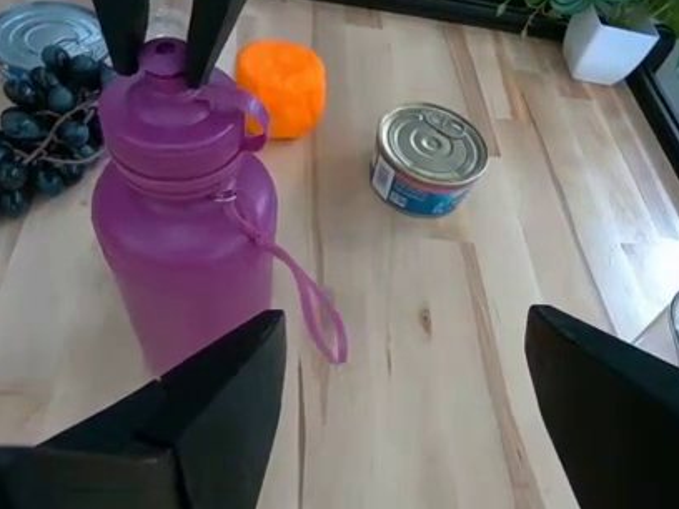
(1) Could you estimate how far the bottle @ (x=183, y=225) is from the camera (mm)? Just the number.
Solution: 198
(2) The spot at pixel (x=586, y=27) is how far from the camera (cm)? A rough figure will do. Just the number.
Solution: 53
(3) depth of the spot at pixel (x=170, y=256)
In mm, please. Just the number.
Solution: 200
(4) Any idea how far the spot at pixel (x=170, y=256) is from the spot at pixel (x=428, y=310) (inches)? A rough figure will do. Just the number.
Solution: 8
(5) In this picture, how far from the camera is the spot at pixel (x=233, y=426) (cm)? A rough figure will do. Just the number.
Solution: 8
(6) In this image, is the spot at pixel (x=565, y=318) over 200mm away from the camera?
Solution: no
